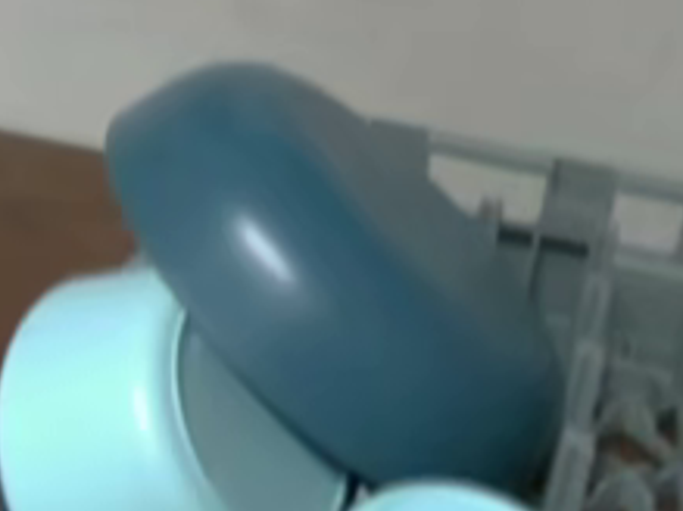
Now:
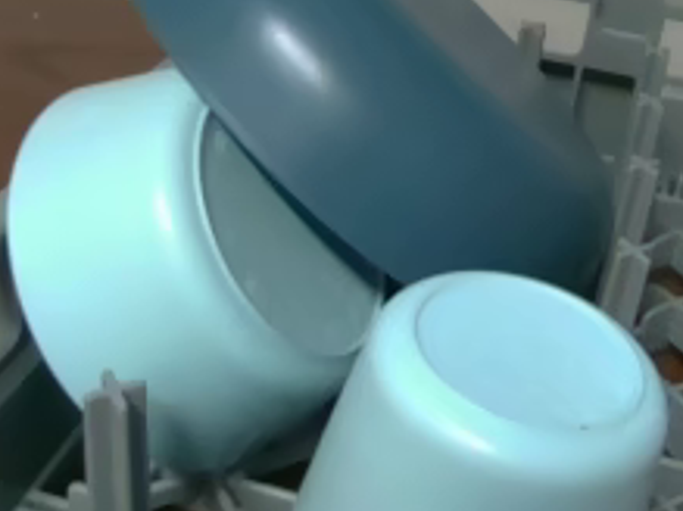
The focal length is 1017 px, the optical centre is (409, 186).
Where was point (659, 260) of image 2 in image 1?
[612, 429]
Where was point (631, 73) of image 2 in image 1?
[585, 243]
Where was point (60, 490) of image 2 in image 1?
out of view
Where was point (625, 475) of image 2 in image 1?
out of view
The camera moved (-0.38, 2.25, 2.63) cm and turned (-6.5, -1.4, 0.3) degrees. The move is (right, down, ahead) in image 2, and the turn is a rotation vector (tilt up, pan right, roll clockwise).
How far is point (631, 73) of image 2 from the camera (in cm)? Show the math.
Match in image 1: (585, 243)
Lens distortion: small
Without the rotation = (585, 243) rotated by (6.5, 1.4, -0.3) degrees = (611, 126)
Parallax in y = 126 - 73 = 53 px
Pixels from centre = 126 - 186 = -60 px
Depth = (focal length * move down - pixels from centre * move ahead) / parallax = (1017 * 2.25 - (-60) * 2.63) / 53 = (2288.25 - (-157.8)) / 53 = 2446.05 / 53 = 46.2 cm
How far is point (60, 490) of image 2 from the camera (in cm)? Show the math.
Match in image 1: out of view, so can't triangulate
Depth by eye: about 27.8 cm
